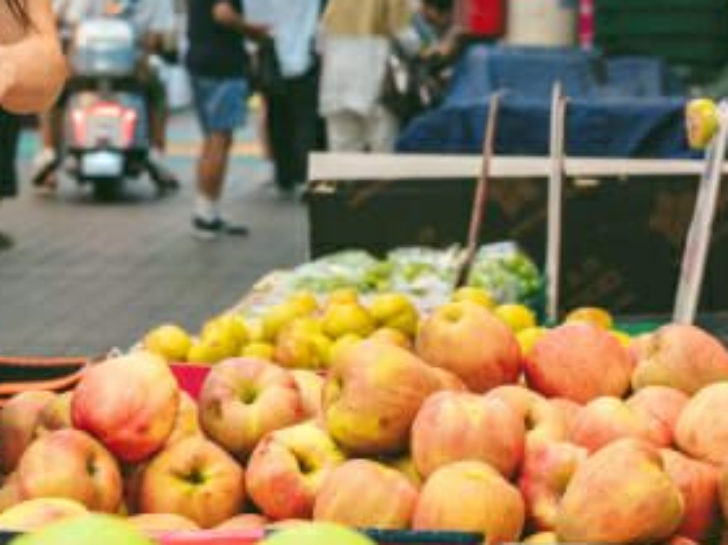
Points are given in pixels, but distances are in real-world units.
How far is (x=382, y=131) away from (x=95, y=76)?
116 inches

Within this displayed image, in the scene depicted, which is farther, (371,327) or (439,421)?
(371,327)

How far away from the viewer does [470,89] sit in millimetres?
8983

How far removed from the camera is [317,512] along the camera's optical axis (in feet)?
10.8

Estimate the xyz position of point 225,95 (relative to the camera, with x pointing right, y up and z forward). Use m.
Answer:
(-0.95, 1.22, 15.40)

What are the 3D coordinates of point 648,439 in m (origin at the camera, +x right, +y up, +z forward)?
(0.44, -0.26, 3.53)

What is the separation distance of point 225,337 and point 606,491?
5.52 feet

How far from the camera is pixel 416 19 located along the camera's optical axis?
1843 cm

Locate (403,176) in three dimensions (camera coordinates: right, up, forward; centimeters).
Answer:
(13, 32, 750)

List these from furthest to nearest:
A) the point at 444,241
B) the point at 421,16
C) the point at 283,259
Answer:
the point at 421,16 > the point at 283,259 > the point at 444,241

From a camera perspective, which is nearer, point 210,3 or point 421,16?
point 210,3

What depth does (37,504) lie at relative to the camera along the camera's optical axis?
9.87ft

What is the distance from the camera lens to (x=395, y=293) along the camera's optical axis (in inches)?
214

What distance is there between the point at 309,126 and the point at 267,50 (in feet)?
2.75

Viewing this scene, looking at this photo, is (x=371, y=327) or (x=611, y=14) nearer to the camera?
(x=371, y=327)

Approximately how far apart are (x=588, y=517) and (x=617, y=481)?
63 mm

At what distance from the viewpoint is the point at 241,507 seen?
3526 mm

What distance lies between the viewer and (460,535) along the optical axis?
2.79 m

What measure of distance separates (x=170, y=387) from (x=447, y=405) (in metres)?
0.49

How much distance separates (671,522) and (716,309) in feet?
13.8

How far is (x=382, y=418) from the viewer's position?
3.49 meters

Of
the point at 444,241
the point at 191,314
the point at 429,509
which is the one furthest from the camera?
the point at 191,314

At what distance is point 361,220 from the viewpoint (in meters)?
7.38
